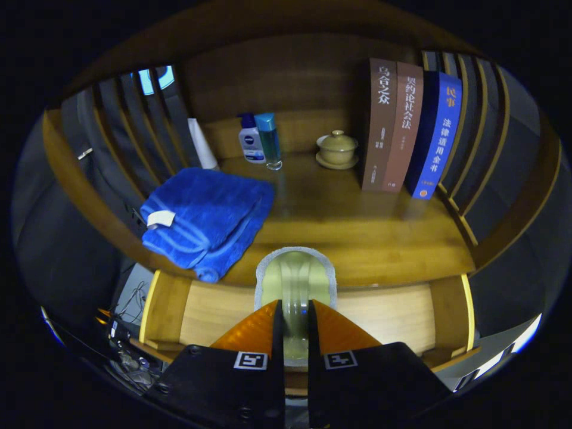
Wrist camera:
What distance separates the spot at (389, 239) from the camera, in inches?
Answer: 10.2in.
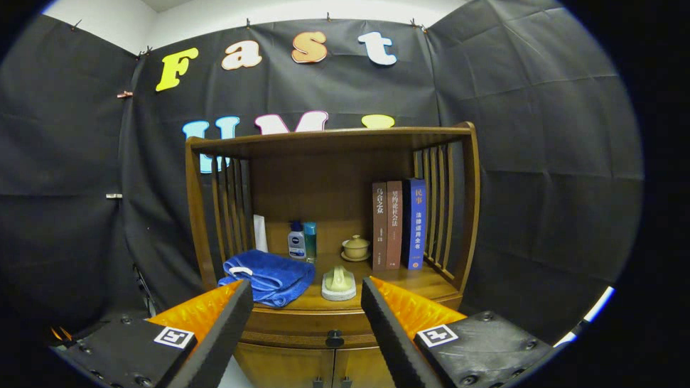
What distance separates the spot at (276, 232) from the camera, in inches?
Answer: 29.7in.
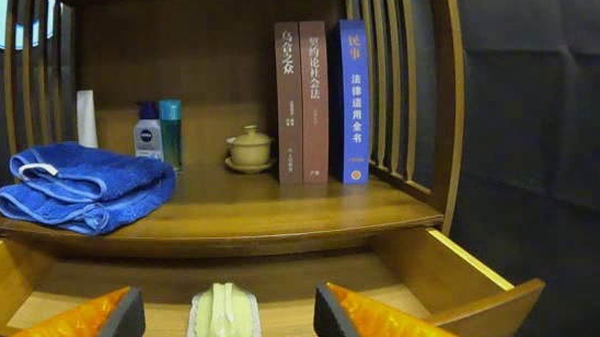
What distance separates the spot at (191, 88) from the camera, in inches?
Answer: 25.4in.
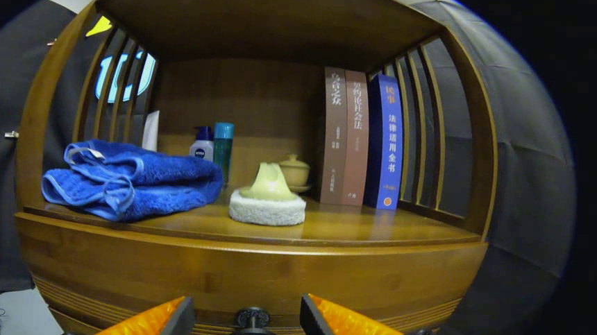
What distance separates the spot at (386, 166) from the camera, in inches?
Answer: 14.4in.
